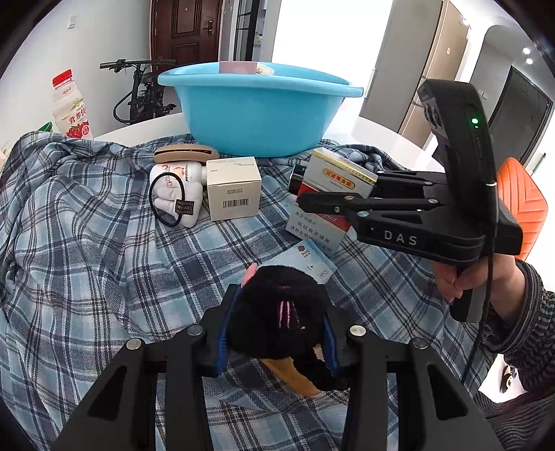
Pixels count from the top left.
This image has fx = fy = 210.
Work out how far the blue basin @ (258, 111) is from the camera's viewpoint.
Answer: ~0.199 m.
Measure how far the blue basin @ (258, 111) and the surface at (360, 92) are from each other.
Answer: ~0.134 m.
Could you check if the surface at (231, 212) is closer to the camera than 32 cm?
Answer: Yep.
